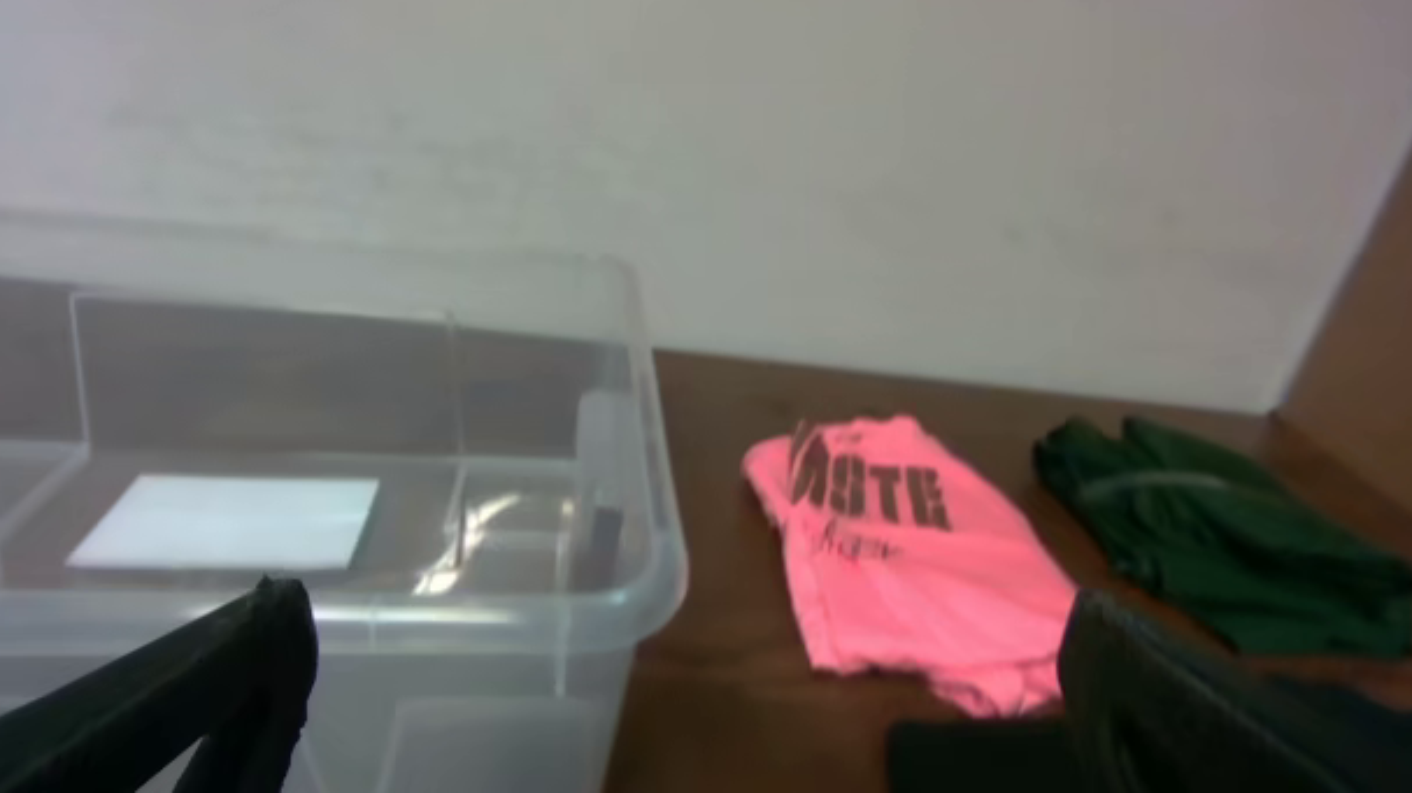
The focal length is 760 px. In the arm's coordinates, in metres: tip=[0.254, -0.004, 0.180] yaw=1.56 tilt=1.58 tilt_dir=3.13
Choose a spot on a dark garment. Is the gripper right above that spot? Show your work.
Dark garment: pixel (1213, 538)
Spot straight below the gripper: below the picture
Error right in the picture ≈ 0.302 m
Error up in the picture ≈ 0.272 m
Picture right, in the arm's axes = (cos(yaw), sin(yaw)) = (cos(1.56), sin(1.56)) = (0.011, 1.000)
Picture up, in the arm's axes = (-sin(yaw), cos(yaw)) = (-1.000, 0.011)
Move = error right * picture right + error up * picture up = 0.302 * (0.011, 1.000) + 0.272 * (-1.000, 0.011) = (-0.269, 0.305) m
Goal = tip + move = (0.254, -0.004) + (-0.269, 0.305) = (-0.015, 0.301) m
Length of the move = sqrt((-0.269)^2 + 0.305^2) = 0.407 m
Lined up (within 0.02 m)? 0.407 >= 0.02, so no
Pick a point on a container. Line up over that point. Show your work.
Container: pixel (184, 354)
Spot straight below the gripper: below the picture
Error right in the picture ≈ -0.260 m
Error up in the picture ≈ 0.290 m
Picture right, in the arm's axes = (cos(yaw), sin(yaw)) = (cos(1.56), sin(1.56)) = (0.011, 1.000)
Picture up, in the arm's axes = (-sin(yaw), cos(yaw)) = (-1.000, 0.011)
Move = error right * picture right + error up * picture up = -0.260 * (0.011, 1.000) + 0.290 * (-1.000, 0.011) = (-0.293, -0.257) m
Goal = tip + move = (0.254, -0.004) + (-0.293, -0.257) = (-0.039, -0.261) m
Length of the move = sqrt((-0.293)^2 + (-0.257)^2) = 0.390 m
Already lined up (within 0.02 m)? 0.390 >= 0.02, so no
